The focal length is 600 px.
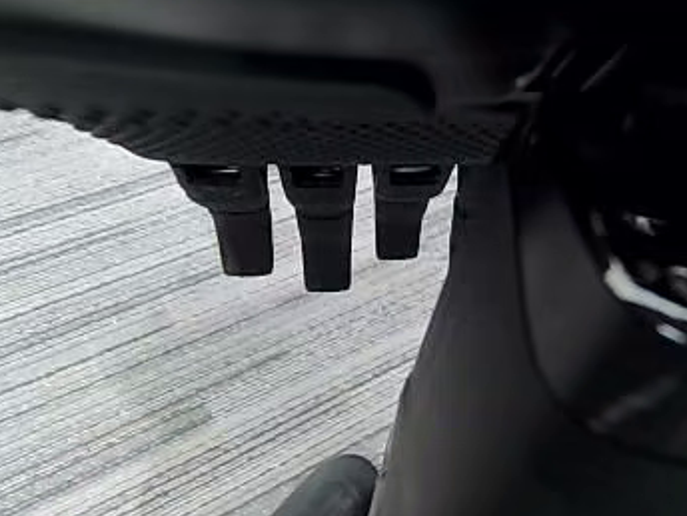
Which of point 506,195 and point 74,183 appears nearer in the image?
point 506,195

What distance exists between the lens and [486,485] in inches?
3.15

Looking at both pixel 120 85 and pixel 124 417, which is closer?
pixel 120 85

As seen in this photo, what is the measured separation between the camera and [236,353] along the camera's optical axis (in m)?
0.602

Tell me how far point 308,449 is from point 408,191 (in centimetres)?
51.0

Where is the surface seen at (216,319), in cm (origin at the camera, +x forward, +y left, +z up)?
(60.9, 12.2, -5.9)

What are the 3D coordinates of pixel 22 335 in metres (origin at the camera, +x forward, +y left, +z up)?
(0.596, 0.294, -0.070)

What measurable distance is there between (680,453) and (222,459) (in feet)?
1.828

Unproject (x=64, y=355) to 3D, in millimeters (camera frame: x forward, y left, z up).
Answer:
(593, 255, -88)

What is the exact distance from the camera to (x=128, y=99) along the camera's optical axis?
0.069 m

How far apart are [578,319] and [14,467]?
0.615 metres

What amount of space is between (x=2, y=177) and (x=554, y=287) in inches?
26.88

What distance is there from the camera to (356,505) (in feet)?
1.798

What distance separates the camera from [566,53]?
0.060m

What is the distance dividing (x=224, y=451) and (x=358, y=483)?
0.414ft

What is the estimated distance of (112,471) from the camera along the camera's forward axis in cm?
56.8

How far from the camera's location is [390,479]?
10.3 cm

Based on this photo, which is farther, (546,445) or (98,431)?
(98,431)

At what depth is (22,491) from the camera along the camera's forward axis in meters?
0.561

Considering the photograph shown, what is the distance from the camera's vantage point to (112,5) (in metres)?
0.057
